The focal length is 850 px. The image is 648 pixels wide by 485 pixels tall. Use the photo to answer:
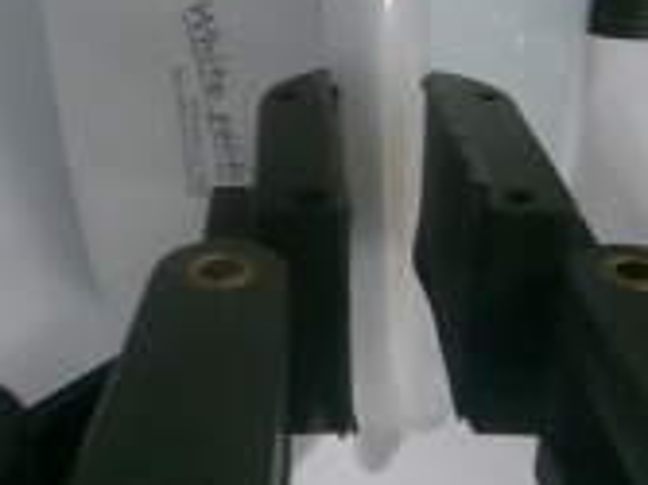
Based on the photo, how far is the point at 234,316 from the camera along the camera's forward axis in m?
0.070

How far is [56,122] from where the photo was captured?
16.5cm

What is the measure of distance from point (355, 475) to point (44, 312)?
0.090m

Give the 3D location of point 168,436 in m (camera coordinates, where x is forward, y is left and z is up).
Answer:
(0.059, 0.011, -0.013)

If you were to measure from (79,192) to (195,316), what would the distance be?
0.323ft

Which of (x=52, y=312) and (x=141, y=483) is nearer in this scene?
(x=141, y=483)

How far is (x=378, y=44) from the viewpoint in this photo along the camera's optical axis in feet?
0.340

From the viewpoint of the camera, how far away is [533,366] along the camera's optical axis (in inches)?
3.36

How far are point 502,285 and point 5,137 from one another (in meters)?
0.109

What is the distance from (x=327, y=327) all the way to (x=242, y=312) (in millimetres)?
20

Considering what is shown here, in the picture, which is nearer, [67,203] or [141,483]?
[141,483]

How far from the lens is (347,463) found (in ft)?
0.676

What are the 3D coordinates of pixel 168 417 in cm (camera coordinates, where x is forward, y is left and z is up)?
(6.0, 1.1, -1.2)

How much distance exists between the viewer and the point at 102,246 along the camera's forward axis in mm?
162

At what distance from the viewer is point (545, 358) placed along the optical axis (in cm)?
8.4

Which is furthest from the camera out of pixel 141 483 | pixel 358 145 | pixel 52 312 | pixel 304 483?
pixel 304 483

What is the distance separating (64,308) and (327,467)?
0.076 metres

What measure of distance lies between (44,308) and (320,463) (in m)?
0.077

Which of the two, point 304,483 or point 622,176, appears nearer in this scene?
point 304,483

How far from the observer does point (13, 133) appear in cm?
15.7

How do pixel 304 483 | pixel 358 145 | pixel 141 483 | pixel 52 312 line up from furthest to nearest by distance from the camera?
pixel 304 483
pixel 52 312
pixel 358 145
pixel 141 483

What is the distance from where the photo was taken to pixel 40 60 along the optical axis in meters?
0.164

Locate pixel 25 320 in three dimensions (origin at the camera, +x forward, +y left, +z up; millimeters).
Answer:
(151, 53, -14)
